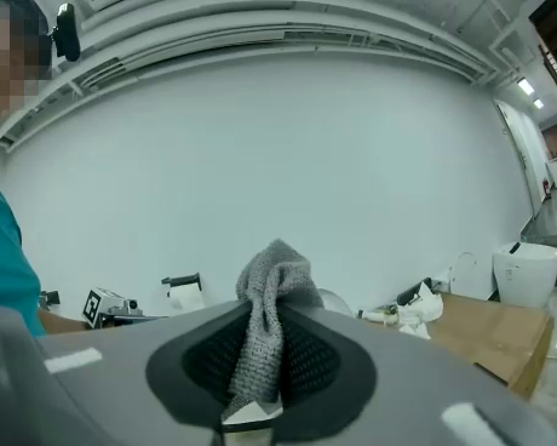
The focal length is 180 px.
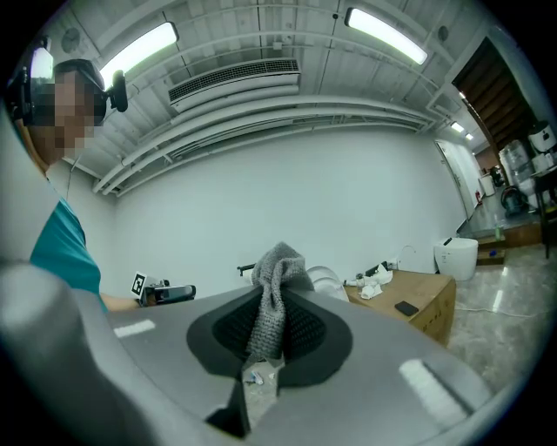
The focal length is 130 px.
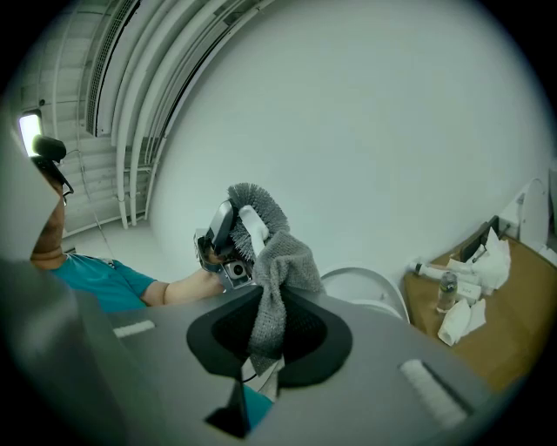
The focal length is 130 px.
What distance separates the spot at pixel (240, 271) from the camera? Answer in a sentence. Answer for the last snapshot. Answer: I'd estimate 0.23 m.
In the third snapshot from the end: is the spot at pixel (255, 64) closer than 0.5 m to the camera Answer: no
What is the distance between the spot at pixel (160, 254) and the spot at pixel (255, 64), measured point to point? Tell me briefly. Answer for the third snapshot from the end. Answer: Straight line: 1.43 m.
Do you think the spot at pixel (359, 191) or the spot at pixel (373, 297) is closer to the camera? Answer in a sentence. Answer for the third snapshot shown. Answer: It looks like the spot at pixel (373, 297) is nearer.
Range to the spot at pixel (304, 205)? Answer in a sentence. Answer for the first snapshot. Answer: That's 0.99 m.
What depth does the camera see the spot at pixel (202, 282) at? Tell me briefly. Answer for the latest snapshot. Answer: Close to 0.26 m.
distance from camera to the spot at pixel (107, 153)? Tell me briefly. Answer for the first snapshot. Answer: 0.90 m or so.
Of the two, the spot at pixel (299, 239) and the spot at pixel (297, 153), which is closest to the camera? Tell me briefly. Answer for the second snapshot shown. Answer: The spot at pixel (299, 239), I think.
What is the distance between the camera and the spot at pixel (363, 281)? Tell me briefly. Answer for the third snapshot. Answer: Around 0.36 m.
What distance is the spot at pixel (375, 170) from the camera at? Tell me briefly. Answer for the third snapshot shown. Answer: 0.45 m from the camera.
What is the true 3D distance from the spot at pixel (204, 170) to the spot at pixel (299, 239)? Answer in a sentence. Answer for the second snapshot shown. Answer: My estimate is 1.41 m.
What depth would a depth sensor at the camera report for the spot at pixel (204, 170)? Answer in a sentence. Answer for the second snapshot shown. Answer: The camera is 1.47 m from the spot at pixel (204, 170).
